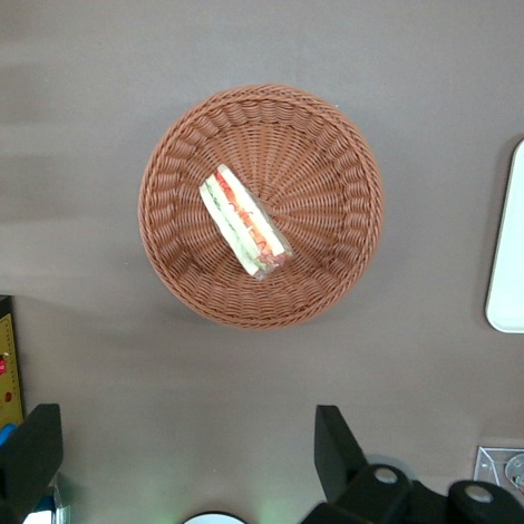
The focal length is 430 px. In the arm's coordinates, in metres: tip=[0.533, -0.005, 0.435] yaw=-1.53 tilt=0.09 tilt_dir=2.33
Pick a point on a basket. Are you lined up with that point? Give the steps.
Basket: at (332, 167)
Going straight down, the gripper lands at: (233, 240)
Gap right in the image ≈ 0.126 m
Gap up in the image ≈ 0.094 m
Image right, in the arm's axes = (cos(yaw), sin(yaw)) = (cos(-1.53), sin(-1.53)) = (0.041, -0.999)
Image up, in the arm's axes = (-sin(yaw), cos(yaw)) = (0.999, 0.041)
Move = gap right × image right + gap up × image up = 0.126 × (0.041, -0.999) + 0.094 × (0.999, 0.041) = (0.099, -0.122) m
Target = tip + move = (0.533, -0.005) + (0.099, -0.122) = (0.632, -0.127) m
Length of the move = √(0.099² + (-0.122)²) = 0.157 m
Lined up (within 0.02 m)? 0.157 ≥ 0.02, so no
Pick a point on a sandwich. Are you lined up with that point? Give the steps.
Sandwich: at (245, 221)
Going straight down, the gripper lands at: (233, 240)
Gap right in the image ≈ 0.017 m
Gap up in the image ≈ 0.036 m
Image right, in the arm's axes = (cos(yaw), sin(yaw)) = (cos(-1.53), sin(-1.53)) = (0.041, -0.999)
Image up, in the arm's axes = (-sin(yaw), cos(yaw)) = (0.999, 0.041)
Move = gap right × image right + gap up × image up = 0.017 × (0.041, -0.999) + 0.036 × (0.999, 0.041) = (0.037, -0.016) m
Target = tip + move = (0.533, -0.005) + (0.037, -0.016) = (0.570, -0.021) m
Length of the move = √(0.037² + (-0.016)²) = 0.040 m
Lined up (within 0.02 m)? 0.040 ≥ 0.02, so no
